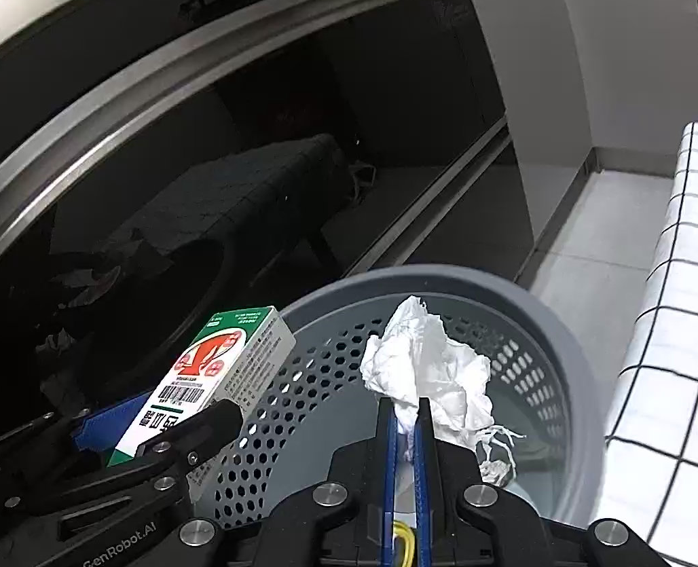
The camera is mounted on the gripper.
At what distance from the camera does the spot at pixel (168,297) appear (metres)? 0.328 metres from the camera.
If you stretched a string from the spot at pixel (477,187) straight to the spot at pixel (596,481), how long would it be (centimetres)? Just about 53.3 centimetres.
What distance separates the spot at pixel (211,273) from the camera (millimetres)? It's 351 millimetres away.
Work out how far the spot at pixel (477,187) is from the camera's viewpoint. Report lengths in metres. Somewhere near 0.608 metres.
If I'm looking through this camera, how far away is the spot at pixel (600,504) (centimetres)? Approximately 14.1 centimetres.
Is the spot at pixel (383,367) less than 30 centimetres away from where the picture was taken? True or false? True.
